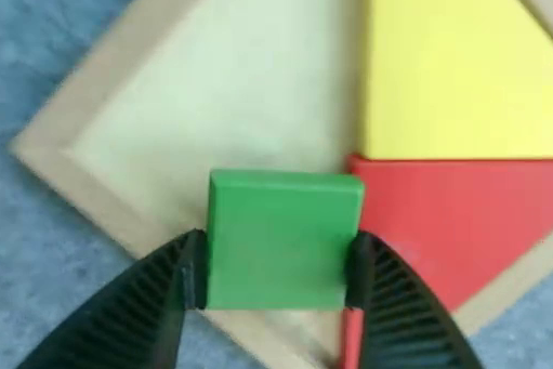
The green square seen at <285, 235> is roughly 33 mm across.
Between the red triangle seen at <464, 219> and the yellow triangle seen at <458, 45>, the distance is 42 mm.
